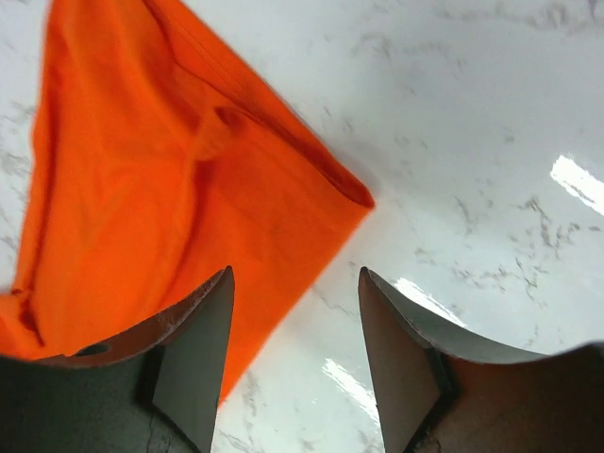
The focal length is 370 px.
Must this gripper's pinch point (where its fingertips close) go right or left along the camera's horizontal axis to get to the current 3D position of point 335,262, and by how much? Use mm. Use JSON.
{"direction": "right", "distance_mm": 23}

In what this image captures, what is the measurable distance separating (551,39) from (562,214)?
7.2cm

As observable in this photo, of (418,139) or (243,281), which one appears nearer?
(418,139)

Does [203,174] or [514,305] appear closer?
[514,305]

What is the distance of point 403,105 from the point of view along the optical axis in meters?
0.180

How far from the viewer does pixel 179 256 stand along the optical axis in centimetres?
26.8

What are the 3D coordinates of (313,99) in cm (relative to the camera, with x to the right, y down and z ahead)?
(0.7, -7.0, 20.2)

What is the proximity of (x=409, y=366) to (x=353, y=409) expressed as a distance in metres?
0.175

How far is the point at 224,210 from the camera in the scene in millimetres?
244

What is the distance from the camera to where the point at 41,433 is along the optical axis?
45mm

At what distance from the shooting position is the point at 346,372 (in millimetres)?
231

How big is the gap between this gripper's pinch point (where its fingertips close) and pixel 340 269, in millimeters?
73

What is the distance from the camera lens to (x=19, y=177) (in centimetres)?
38.1

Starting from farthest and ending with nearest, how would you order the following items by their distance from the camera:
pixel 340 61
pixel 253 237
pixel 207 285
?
pixel 253 237
pixel 340 61
pixel 207 285

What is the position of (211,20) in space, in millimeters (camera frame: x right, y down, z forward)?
(-54, -126, 223)

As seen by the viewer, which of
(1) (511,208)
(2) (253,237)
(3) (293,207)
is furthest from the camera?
(2) (253,237)

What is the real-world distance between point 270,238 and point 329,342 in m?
0.075

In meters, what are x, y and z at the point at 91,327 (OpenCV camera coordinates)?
(-0.210, 0.101, 0.368)

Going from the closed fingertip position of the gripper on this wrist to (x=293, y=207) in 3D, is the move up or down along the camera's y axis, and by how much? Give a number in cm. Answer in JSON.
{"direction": "up", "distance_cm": 3.3}

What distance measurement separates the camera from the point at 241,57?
0.717 feet

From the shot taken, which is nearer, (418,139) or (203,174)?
(418,139)

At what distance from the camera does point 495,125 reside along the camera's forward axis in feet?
0.533

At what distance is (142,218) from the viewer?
0.955ft

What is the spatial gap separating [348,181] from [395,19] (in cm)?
8.1

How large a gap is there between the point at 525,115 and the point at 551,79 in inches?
0.62

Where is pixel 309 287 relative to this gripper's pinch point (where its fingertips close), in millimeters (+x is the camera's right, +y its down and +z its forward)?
(7, 16, 79)

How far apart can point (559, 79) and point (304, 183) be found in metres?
0.125
